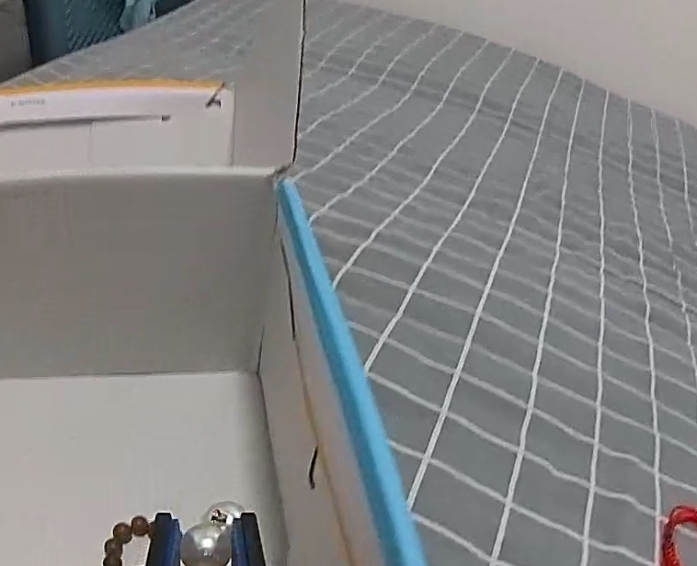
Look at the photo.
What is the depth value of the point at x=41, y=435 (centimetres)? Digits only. 23.9
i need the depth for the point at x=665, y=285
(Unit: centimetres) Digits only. 53.0
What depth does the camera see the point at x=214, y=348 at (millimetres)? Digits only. 286
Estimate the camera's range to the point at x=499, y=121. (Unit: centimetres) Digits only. 79.4
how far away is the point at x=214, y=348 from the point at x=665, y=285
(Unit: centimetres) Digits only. 47.4
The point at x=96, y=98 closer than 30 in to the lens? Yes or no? yes
